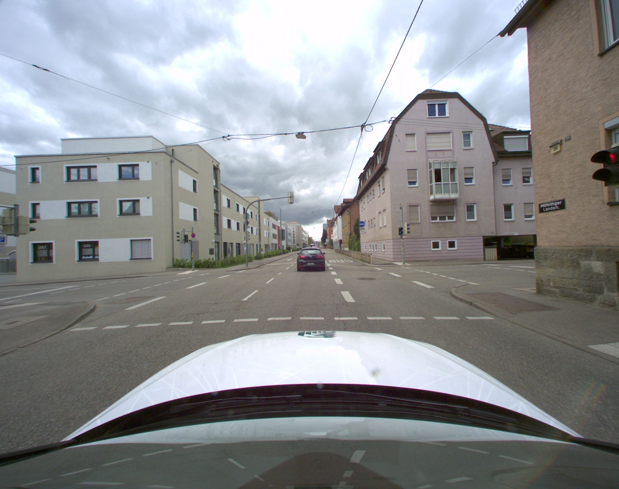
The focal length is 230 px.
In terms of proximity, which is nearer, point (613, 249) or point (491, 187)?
point (613, 249)

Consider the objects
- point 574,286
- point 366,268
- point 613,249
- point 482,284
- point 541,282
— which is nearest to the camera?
point 613,249

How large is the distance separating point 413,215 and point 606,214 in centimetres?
1378

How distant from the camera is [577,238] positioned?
205 inches

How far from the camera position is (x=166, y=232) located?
61.3 feet

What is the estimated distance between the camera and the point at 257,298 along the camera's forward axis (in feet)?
23.2

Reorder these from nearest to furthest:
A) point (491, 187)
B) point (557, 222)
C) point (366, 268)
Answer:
point (557, 222) < point (366, 268) < point (491, 187)

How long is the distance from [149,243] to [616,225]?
23794 millimetres

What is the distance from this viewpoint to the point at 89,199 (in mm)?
18665

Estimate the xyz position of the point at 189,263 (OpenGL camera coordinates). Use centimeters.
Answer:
(-1000, -158, -1865)

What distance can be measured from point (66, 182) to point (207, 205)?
1087cm

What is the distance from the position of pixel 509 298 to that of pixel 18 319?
11890mm

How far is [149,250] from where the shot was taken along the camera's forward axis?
61.2ft

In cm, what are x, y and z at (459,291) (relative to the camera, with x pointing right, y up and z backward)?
(433, -143, -691)

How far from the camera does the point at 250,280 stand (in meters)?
10.8

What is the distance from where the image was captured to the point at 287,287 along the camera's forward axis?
8.54 m

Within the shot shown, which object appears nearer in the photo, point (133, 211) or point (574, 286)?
point (574, 286)

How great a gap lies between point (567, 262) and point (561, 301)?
92 centimetres

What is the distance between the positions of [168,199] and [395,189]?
1851cm

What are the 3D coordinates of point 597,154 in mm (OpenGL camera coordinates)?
(4117, 1275, -3360)

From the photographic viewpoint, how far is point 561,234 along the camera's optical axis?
5535 millimetres

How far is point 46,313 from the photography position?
18.7 ft

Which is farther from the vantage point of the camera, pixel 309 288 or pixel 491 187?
pixel 491 187
